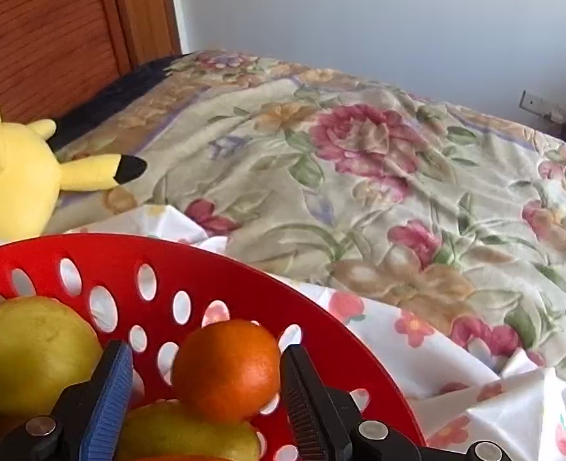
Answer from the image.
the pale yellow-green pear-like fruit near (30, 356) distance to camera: 13 centimeters
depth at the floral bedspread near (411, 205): 75 centimeters
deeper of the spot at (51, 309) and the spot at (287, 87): the spot at (287, 87)
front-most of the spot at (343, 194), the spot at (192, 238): the spot at (192, 238)
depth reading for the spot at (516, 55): 141 centimeters
